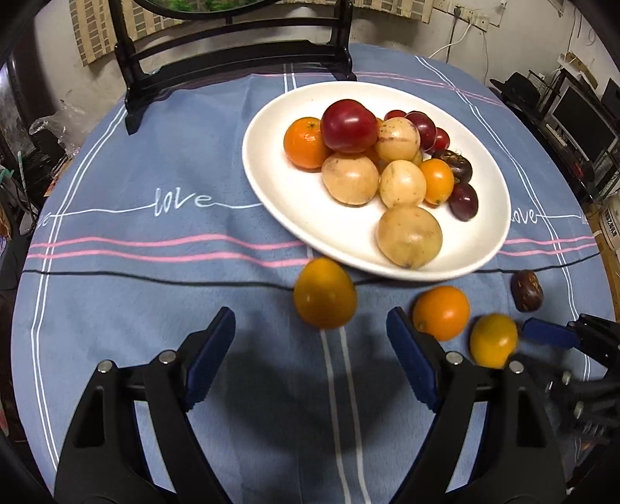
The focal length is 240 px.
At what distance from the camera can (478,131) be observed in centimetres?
26.0

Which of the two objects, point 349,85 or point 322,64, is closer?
point 349,85

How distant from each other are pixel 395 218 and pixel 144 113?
1.305 ft

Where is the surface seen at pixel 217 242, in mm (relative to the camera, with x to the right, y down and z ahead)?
(-66, -3, 162)

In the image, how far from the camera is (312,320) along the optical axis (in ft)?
0.421

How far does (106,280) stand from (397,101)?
0.363 m

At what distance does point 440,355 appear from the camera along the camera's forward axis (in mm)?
73

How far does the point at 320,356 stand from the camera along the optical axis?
0.136 metres

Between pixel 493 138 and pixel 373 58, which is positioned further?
pixel 373 58

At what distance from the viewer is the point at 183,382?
0.202ft

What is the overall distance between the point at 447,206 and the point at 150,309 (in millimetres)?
257

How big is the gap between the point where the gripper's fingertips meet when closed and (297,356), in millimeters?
34

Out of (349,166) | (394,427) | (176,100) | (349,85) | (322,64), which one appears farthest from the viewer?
(322,64)

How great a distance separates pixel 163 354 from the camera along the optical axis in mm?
70

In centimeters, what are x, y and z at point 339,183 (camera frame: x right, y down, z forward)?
(2.1, -4.4, 16.6)

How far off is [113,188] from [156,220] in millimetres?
97

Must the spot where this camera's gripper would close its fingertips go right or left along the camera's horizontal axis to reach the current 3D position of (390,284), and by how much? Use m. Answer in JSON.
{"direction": "right", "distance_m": 0.057}

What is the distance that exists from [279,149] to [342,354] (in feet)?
0.575

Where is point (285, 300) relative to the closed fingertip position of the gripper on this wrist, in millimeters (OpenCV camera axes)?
(-15, 0, 19)

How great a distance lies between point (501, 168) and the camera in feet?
0.745

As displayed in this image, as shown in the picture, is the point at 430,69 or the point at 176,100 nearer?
the point at 176,100

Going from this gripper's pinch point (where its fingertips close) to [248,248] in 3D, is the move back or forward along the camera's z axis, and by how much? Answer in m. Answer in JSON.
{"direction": "forward", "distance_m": 0.036}

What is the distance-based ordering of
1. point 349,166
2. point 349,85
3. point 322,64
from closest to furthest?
point 349,166 < point 349,85 < point 322,64

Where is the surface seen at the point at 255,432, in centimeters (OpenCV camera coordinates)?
(-3.3, 11.3, 10.9)

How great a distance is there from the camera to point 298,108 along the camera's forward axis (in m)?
0.226

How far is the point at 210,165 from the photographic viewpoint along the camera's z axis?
20.3 cm

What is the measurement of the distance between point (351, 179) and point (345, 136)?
0.104 ft
